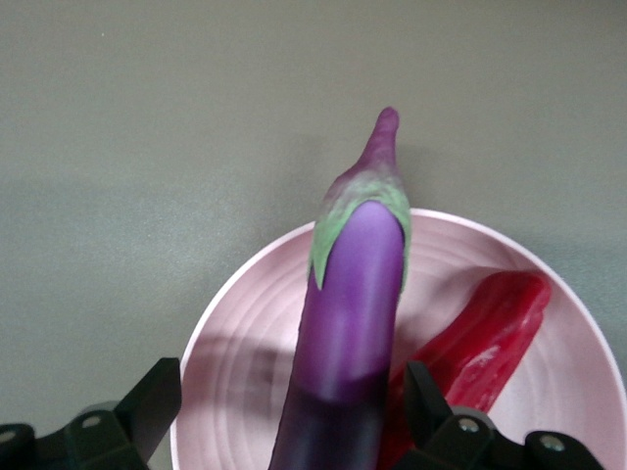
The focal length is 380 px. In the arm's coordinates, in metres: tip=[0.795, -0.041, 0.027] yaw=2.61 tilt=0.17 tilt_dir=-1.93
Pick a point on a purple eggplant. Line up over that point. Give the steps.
Purple eggplant: at (331, 418)
Spot straight below the gripper: (292, 382)
Gap right in the picture ~ 0.017 m
Gap up in the picture ~ -0.001 m
Picture right, in the arm's axes = (cos(yaw), sin(yaw)) = (cos(2.61), sin(2.61)) = (-0.862, 0.507)
Picture up, in the arm's axes = (-sin(yaw), cos(yaw)) = (-0.507, -0.862)
Move = gap right * picture right + gap up * picture up = 0.017 * (-0.862, 0.507) + (-0.001) * (-0.507, -0.862) = (-0.014, 0.009) m
New position = tip + move = (0.795, -0.041) + (-0.014, 0.009) = (0.781, -0.032) m
Distance to move = sqrt((-0.014)**2 + 0.009**2) = 0.017 m
Lined up before the move (within 0.02 m)? 0.017 < 0.02, so yes
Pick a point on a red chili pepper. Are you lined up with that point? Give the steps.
Red chili pepper: at (471, 359)
Spot straight below the gripper: (292, 382)
Gap right in the picture ~ 0.073 m
Gap up in the picture ~ 0.013 m
Picture right, in the arm's axes = (cos(yaw), sin(yaw)) = (cos(2.61), sin(2.61)) = (-0.862, 0.507)
Picture up, in the arm's axes = (-sin(yaw), cos(yaw)) = (-0.507, -0.862)
Move = gap right * picture right + gap up * picture up = 0.073 * (-0.862, 0.507) + 0.013 * (-0.507, -0.862) = (-0.070, 0.026) m
New position = tip + move = (0.795, -0.041) + (-0.070, 0.026) = (0.725, -0.015) m
Distance to move = sqrt((-0.070)**2 + 0.026**2) = 0.075 m
Lined up (within 0.02 m)? 0.075 >= 0.02, so no
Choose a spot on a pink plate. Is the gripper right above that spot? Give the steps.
Pink plate: at (564, 389)
Spot straight below the gripper: (292, 382)
Gap right in the picture ~ 0.121 m
Gap up in the picture ~ -0.007 m
Picture right, in the arm's axes = (cos(yaw), sin(yaw)) = (cos(2.61), sin(2.61)) = (-0.862, 0.507)
Picture up, in the arm's axes = (-sin(yaw), cos(yaw)) = (-0.507, -0.862)
Move = gap right * picture right + gap up * picture up = 0.121 * (-0.862, 0.507) + (-0.007) * (-0.507, -0.862) = (-0.101, 0.067) m
New position = tip + move = (0.795, -0.041) + (-0.101, 0.067) = (0.694, 0.026) m
Distance to move = sqrt((-0.101)**2 + 0.067**2) = 0.121 m
Lined up (within 0.02 m)? 0.121 >= 0.02, so no
